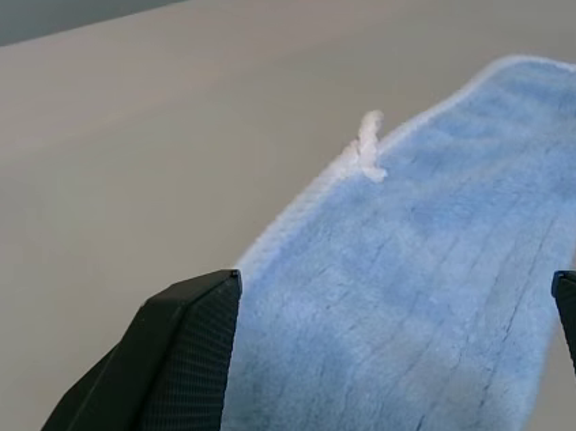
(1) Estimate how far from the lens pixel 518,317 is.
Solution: Pixel 518,317 sits about 17.0cm away.
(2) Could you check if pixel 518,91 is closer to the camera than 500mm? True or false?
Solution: true
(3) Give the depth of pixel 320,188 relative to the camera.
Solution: It's roughly 22.9cm from the lens.
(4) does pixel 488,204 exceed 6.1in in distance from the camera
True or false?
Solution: true
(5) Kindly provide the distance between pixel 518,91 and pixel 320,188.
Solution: I get 15.9cm.
